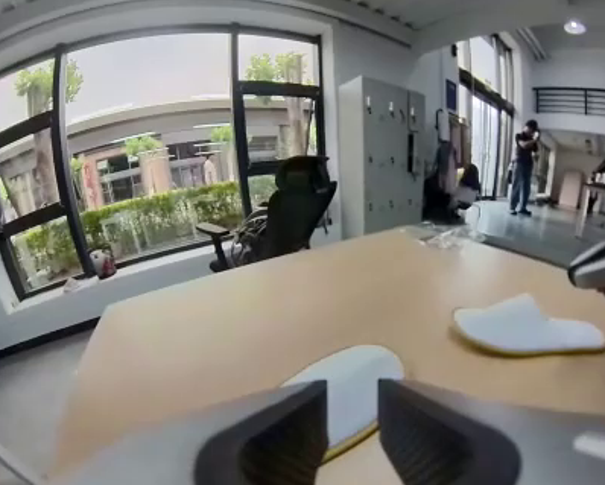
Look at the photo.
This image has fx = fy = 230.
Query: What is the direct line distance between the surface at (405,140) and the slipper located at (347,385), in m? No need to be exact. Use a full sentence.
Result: From the surface at (405,140) to the slipper located at (347,385) it is 2.4 metres.
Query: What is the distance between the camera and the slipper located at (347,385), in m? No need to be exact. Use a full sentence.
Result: The slipper located at (347,385) is at a depth of 0.2 metres.
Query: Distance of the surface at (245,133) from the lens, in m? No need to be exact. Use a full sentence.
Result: Relative to the camera, the surface at (245,133) sits at a depth of 2.2 metres.
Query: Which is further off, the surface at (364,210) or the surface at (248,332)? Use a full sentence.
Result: Of the surface at (364,210) and the surface at (248,332), the one sitting further away is the surface at (364,210).
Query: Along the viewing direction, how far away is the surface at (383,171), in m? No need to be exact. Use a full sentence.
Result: The distance from the camera to the surface at (383,171) is 2.1 metres.
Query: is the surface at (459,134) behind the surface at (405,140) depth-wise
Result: Yes
